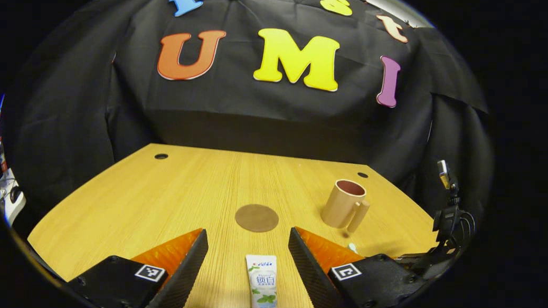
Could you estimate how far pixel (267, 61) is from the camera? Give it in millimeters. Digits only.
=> 569
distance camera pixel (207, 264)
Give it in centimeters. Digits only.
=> 18.8
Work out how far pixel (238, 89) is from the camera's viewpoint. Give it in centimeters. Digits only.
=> 58.9
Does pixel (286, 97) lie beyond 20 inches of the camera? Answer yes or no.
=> yes
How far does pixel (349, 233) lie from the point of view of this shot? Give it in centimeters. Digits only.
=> 31.2
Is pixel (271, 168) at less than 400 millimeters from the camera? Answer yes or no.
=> no
